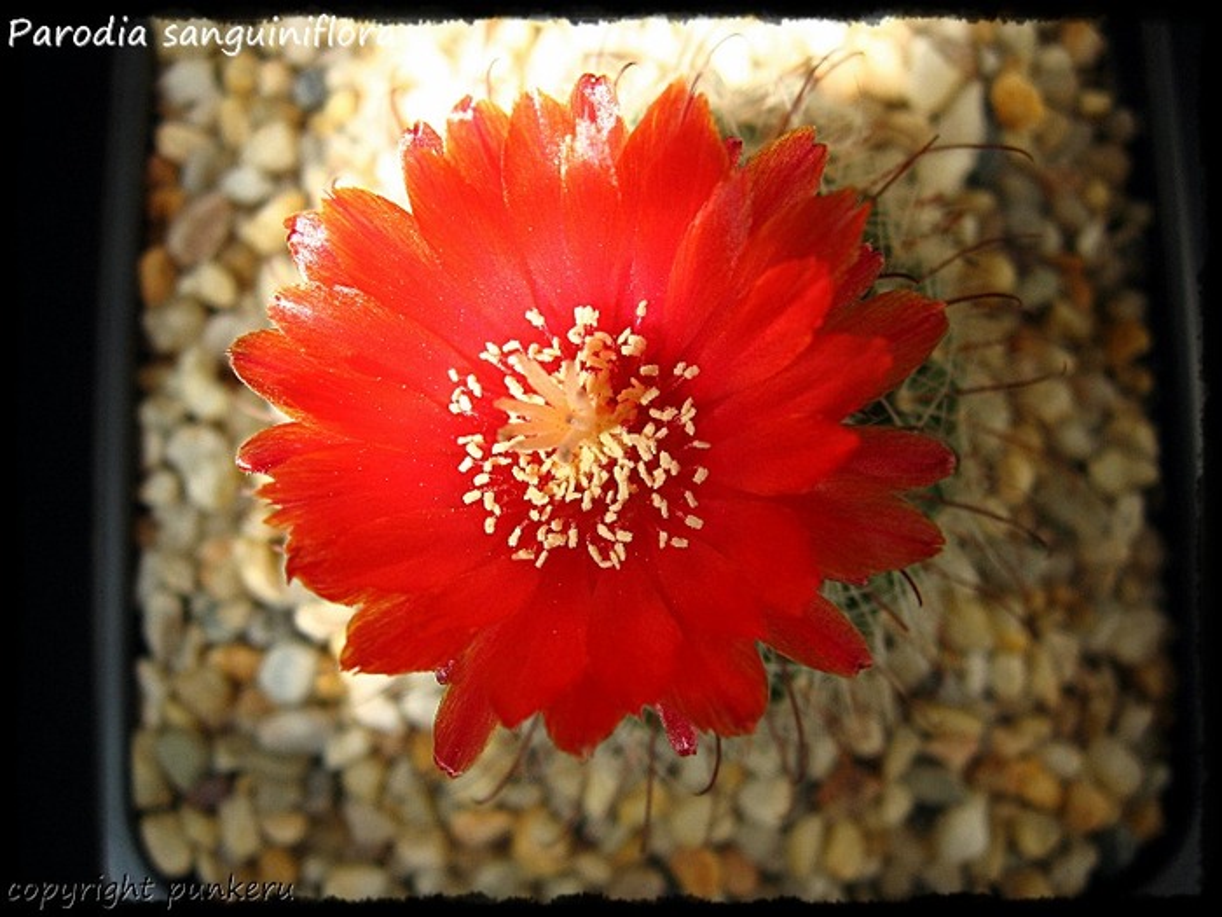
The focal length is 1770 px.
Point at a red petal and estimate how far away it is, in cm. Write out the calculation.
Position in the image: (667, 182)
Edge pixels: (634, 306), (686, 86)
Span in pixels = sqrt((686 - 634)^2 + (306 - 86)^2) = 226 px
True span ≈ 1.2 cm
Distance from the camera = focal length * true span / span in pixels = 1770 * 1.2 / 226 = 9.4 cm
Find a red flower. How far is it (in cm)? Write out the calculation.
Position in the image: (589, 416)
Edge pixels: (233, 364), (945, 448)
Span in pixels = sqrt((945 - 233)^2 + (448 - 364)^2) = 717 px
True span ≈ 4.1 cm
Distance from the camera = focal length * true span / span in pixels = 1770 * 4.1 / 717 = 10.1 cm
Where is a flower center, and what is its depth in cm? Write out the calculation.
Position in the image: (580, 442)
Edge pixels: (482, 358), (688, 530)
Span in pixels = sqrt((688 - 482)^2 + (530 - 358)^2) = 268 px
True span ≈ 1.6 cm
Distance from the camera = focal length * true span / span in pixels = 1770 * 1.6 / 268 = 10.6 cm
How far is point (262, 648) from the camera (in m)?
0.139
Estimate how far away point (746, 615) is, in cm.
9.6
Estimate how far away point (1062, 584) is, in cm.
13.9
